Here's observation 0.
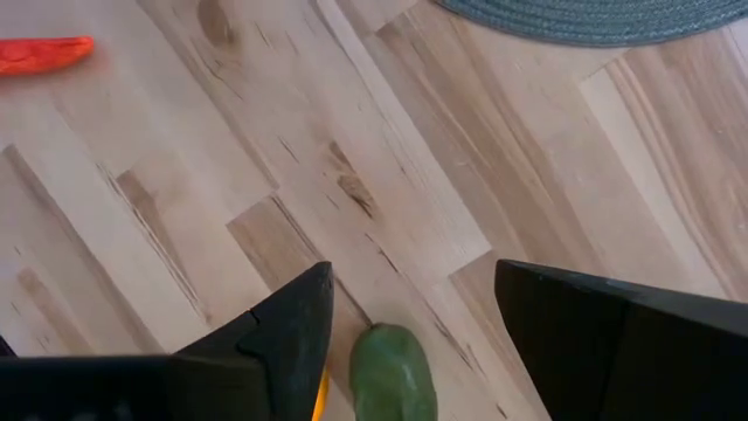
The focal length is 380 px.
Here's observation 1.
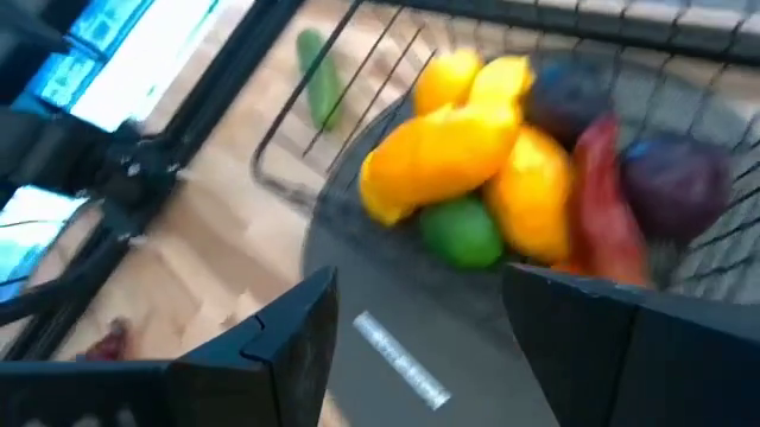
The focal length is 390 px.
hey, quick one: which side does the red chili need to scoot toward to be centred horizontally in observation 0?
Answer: Right
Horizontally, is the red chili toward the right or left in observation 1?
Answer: Right
